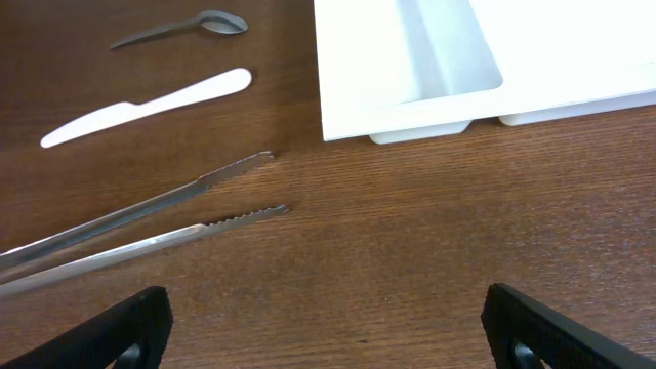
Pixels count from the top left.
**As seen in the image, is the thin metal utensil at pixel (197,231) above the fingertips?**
yes

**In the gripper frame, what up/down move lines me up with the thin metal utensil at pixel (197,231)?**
down by 4.2 cm

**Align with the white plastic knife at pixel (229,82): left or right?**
left

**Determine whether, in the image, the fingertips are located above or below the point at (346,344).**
above

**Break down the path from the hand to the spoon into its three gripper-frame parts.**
left by 9.2 cm, up by 7.2 cm and forward by 25.0 cm

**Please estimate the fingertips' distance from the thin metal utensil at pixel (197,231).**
approx. 13.4 cm

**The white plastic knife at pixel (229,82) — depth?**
approx. 25.5 cm

